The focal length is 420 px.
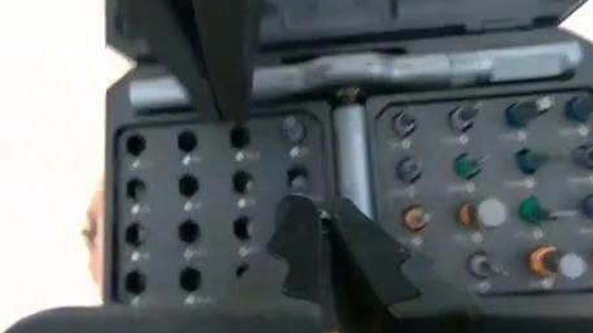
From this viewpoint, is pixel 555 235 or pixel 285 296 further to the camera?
pixel 555 235

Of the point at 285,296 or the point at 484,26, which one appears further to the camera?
the point at 484,26

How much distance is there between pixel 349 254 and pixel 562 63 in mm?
89

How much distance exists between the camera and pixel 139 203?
0.406 ft

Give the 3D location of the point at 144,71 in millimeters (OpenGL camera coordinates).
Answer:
(-47, 30, -127)

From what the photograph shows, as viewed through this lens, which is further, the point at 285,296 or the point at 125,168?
the point at 125,168

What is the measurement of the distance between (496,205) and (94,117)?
145 mm

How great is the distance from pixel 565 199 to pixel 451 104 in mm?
40

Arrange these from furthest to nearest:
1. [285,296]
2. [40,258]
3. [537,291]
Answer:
1. [40,258]
2. [537,291]
3. [285,296]

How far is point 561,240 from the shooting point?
0.115 meters

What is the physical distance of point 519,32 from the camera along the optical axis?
119mm

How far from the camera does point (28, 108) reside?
162mm

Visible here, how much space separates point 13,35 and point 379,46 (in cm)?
14.9

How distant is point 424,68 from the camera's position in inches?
4.60

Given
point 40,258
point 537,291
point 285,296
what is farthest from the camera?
point 40,258

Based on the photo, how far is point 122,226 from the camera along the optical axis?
12.3cm

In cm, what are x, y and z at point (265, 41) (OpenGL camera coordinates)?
(-0.9, 3.7, -12.1)

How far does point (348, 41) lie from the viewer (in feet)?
0.400

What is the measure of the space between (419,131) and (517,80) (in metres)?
0.032

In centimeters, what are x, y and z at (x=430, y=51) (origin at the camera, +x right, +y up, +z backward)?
(3.9, 3.3, -12.0)

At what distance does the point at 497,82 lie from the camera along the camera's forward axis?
119 mm

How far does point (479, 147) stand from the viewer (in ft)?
0.390

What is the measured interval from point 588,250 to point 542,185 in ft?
0.068
